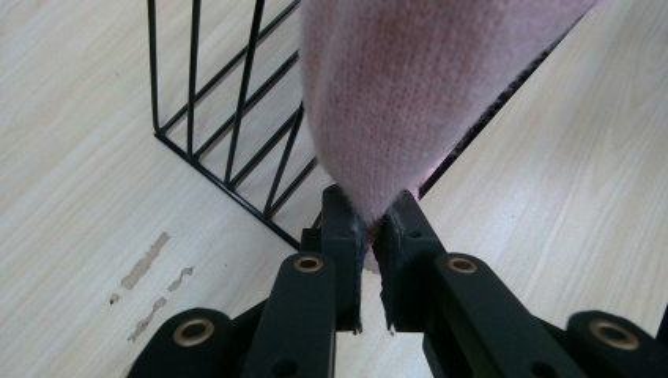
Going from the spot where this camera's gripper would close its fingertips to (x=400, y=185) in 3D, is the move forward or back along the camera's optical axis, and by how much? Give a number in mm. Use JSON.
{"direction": "back", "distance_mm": 27}

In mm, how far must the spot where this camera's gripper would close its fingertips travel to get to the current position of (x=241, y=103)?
104

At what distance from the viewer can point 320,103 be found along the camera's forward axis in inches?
3.16

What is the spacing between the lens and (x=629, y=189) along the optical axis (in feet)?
0.793

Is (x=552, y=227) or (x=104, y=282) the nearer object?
(x=104, y=282)

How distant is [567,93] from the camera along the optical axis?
0.262 meters

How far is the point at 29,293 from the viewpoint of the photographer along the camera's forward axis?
0.199m

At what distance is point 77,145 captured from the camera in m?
0.226

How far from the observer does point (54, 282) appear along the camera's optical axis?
20.2 centimetres

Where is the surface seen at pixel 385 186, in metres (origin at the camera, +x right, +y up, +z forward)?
(0.013, 0.000, 0.087)

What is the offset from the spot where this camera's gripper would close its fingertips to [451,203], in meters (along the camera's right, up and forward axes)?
(0.070, -0.004, 0.119)

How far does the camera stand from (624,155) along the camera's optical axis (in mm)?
249

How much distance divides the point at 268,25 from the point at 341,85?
0.218 metres

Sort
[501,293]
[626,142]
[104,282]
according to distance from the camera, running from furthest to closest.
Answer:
[626,142], [104,282], [501,293]

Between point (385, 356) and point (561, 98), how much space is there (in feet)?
0.757

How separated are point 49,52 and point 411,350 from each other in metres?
0.322

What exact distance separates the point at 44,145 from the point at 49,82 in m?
0.049

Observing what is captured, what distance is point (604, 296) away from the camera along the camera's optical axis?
0.219 metres

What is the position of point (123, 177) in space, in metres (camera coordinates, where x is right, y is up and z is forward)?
(-0.137, 0.007, 0.222)

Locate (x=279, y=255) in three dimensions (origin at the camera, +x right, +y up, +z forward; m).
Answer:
(-0.033, -0.042, 0.214)

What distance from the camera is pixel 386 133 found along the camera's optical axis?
7.6 centimetres

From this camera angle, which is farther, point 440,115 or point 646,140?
point 646,140

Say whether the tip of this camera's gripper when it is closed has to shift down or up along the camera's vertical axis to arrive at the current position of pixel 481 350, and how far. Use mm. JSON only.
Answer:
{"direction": "down", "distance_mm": 18}

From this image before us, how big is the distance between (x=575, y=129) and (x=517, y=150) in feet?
0.169

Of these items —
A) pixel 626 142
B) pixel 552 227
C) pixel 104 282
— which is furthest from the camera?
pixel 626 142

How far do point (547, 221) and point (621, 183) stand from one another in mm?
67

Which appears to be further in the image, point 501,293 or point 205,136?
point 205,136
